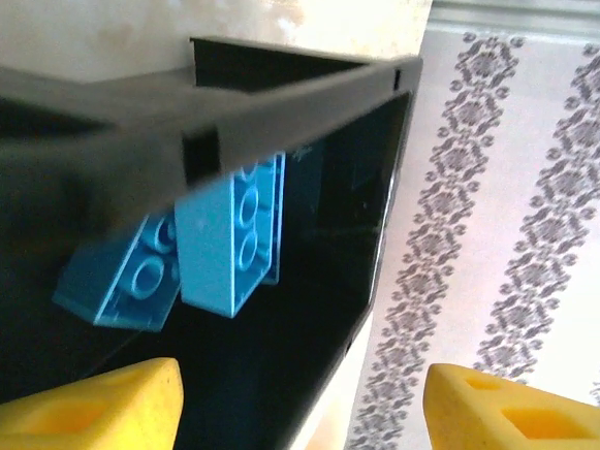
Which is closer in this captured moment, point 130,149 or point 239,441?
point 130,149

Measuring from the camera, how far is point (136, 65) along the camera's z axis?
0.435ft

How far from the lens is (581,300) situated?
49.4cm

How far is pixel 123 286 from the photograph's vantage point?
0.121 metres

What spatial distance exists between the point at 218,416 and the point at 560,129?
51.5 cm

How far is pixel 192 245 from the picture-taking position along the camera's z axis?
0.122 m

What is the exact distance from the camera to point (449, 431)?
0.259 ft

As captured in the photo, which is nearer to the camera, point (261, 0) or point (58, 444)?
point (58, 444)

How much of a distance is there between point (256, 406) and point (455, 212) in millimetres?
466

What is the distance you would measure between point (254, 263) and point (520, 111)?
0.477m

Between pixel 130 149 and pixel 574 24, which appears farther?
pixel 574 24

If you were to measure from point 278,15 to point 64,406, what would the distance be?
0.186 meters

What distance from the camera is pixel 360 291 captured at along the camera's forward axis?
19.3 centimetres

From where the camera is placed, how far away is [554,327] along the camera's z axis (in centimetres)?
51.1

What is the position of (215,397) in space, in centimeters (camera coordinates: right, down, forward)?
(-3.0, 6.2, 14.3)

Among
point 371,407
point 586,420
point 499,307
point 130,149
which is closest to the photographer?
point 130,149

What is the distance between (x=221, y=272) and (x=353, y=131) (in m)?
0.081

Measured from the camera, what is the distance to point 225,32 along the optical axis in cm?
16.7

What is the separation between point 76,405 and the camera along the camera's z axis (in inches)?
2.77

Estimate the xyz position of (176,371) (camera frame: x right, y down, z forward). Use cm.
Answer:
(-2.8, 3.2, 8.9)

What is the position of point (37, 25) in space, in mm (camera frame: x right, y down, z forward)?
(-67, -51, 103)

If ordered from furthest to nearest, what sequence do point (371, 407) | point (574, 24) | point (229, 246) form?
point (371, 407) > point (574, 24) > point (229, 246)
